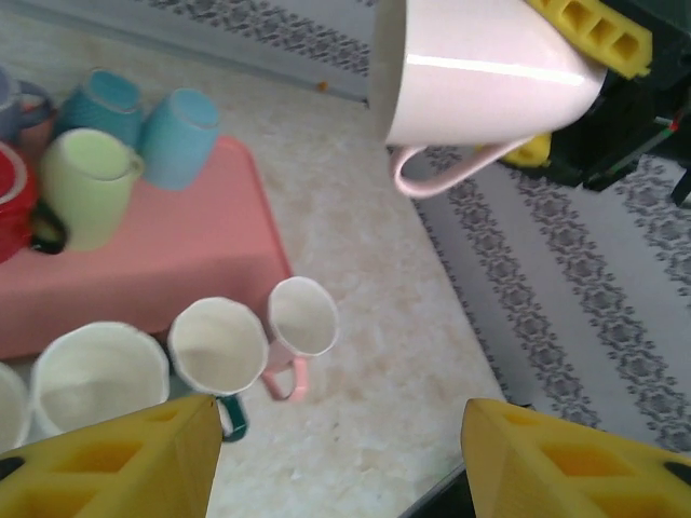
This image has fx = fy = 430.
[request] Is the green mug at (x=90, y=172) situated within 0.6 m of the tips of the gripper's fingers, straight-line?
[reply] yes
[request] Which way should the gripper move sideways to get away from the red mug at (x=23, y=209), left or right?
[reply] right
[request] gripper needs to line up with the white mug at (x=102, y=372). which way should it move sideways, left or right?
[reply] left
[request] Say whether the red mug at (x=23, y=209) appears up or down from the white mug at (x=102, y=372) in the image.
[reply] up
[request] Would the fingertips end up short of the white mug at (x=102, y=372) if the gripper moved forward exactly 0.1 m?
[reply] yes
